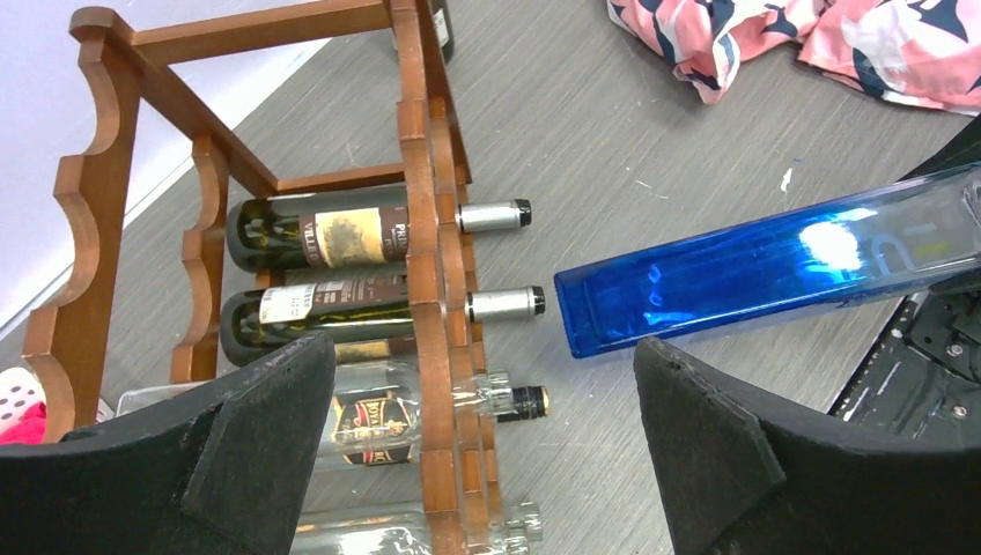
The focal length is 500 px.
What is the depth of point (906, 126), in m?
0.533
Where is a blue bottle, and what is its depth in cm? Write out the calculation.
Position in the image: (849, 251)
Opposite edges: (765, 218), (789, 309)
Apparent size = sqrt((789 - 765)^2 + (309 - 218)^2) = 94 px
Real size: about 5.7 cm
Depth = focal length * real size / apparent size = 500 * 5.7 / 94 = 30.3 cm
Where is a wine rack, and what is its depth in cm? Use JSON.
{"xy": [127, 57], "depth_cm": 33.9}
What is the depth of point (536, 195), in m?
0.547
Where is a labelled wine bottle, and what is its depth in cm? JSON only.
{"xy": [383, 528], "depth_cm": 30.0}
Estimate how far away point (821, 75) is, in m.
0.562
